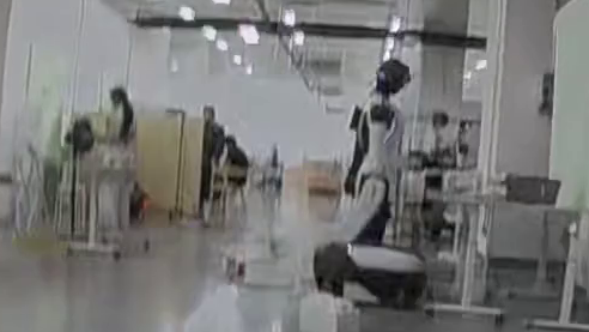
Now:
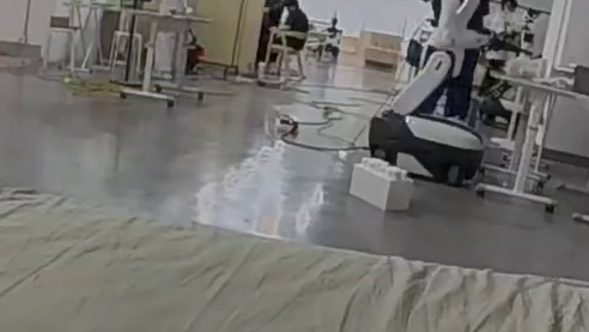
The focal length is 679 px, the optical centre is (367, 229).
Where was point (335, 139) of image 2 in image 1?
[284, 275]
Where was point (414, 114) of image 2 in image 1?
[356, 243]
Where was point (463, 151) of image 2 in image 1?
[407, 274]
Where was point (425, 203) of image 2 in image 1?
[375, 330]
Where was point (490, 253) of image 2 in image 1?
out of view
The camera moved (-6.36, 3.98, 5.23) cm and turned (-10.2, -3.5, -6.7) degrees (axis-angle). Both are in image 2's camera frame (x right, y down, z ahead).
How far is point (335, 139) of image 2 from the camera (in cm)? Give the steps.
Same point in image 1: (284, 275)
Lens distortion: small
With the camera's turn undone = (284, 275) rotated by (10.2, 3.5, 6.7) degrees = (328, 146)
Disparity in x = 328 - 335 = -7 px, too small to triangulate
Depth by eye ≈ 488.8 cm
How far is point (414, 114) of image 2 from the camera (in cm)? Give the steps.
Same point in image 1: (356, 243)
Lens distortion: small
With the camera's turn undone = (356, 243) rotated by (10.2, 3.5, 6.7) degrees = (403, 122)
Disparity in x = 403 - 414 = -11 px
Pixels from centre = 403 - 367 = 36 px
Depth = (focal length * move right - pixels from centre * move ahead) / disparity = (679 * (-6.36) - 36 * 5.23) / (-11) = (-4318.44 - 188.28) / (-11) = -4506.72 / (-11) = 409.7 cm
